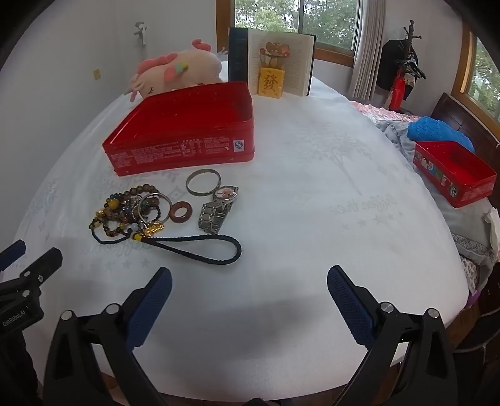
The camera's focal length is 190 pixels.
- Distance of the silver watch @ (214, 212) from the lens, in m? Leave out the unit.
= 0.210
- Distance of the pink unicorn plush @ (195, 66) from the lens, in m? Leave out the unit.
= 0.437
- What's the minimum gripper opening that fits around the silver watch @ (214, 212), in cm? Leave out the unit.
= 2.5
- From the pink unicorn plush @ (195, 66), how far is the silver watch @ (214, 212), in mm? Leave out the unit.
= 509
